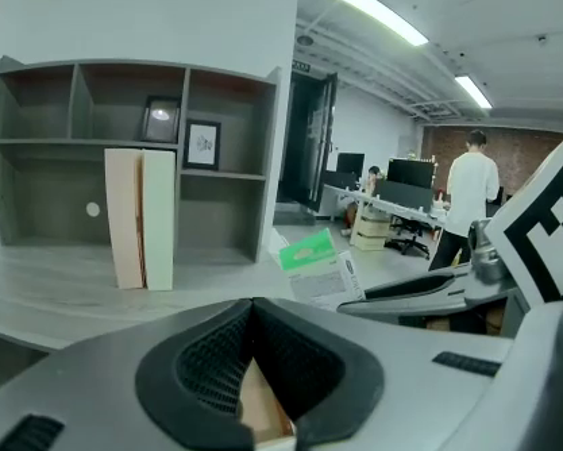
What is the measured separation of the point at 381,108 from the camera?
12.752 feet

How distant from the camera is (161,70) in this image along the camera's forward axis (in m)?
0.385

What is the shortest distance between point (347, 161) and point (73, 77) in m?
3.519

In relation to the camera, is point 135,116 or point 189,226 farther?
point 189,226

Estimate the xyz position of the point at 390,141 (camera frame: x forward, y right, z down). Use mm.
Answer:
(4260, 2554, -1854)

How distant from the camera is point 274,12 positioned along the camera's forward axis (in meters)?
0.502

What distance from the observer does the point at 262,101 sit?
0.576 meters

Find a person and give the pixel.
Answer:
(473,189)

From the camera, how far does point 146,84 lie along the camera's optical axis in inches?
17.11

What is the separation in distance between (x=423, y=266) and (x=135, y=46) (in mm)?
3647

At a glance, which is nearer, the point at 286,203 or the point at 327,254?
the point at 327,254

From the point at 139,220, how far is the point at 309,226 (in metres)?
3.408

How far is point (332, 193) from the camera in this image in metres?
3.913

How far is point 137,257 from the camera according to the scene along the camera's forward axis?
0.384 meters

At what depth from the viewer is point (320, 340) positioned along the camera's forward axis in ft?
0.240

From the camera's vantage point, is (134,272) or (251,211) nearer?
(134,272)

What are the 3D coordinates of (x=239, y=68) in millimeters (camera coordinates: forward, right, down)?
(533, -120, -506)

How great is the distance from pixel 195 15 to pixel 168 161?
1.767 ft
